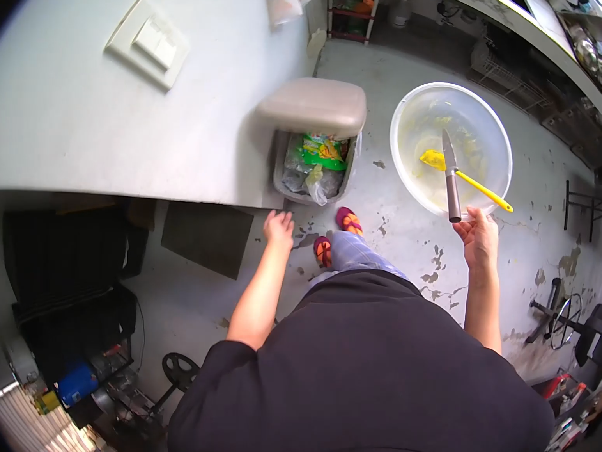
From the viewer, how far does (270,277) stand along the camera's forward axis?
45.9 cm

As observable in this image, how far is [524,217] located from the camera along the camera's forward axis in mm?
1218

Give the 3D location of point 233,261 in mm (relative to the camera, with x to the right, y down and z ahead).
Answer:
(-426, 219, 1467)

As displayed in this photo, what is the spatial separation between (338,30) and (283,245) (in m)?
1.542

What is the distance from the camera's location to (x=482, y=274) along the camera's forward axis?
0.951 ft

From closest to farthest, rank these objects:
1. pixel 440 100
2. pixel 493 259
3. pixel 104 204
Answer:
1. pixel 493 259
2. pixel 440 100
3. pixel 104 204

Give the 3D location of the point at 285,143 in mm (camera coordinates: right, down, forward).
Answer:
(-53, -274, 765)

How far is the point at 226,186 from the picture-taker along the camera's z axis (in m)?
0.505

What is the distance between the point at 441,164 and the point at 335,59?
4.306 ft

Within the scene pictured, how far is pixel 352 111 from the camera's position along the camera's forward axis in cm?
46.8

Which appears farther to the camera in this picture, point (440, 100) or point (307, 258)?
point (307, 258)

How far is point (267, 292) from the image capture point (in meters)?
0.441

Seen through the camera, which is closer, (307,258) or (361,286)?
(361,286)

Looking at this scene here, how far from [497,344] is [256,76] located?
2.442 ft

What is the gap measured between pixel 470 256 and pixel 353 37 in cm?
162.3

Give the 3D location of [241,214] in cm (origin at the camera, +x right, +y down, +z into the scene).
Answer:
(-34.3, -6.6, 135.5)

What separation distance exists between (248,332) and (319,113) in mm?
436

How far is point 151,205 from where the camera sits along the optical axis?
1.536 meters

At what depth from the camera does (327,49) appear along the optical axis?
1319 millimetres

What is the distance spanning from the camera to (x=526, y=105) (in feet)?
3.519

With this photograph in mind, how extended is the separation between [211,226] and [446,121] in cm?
136.0

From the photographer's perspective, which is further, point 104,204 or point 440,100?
point 104,204

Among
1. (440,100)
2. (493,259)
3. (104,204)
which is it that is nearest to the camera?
(493,259)
